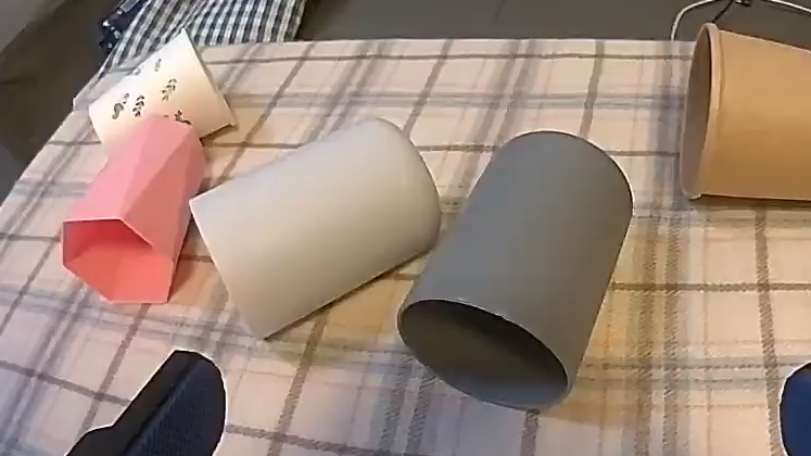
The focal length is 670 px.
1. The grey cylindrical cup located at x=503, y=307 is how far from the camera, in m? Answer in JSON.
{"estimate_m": 0.224}
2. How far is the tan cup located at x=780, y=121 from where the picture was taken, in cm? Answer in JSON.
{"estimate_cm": 28.8}
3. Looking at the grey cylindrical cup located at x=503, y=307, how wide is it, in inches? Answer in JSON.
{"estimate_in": 2.5}
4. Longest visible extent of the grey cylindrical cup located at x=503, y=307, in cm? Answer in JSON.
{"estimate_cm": 11.8}
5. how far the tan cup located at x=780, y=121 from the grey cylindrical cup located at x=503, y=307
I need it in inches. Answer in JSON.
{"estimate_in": 6.2}
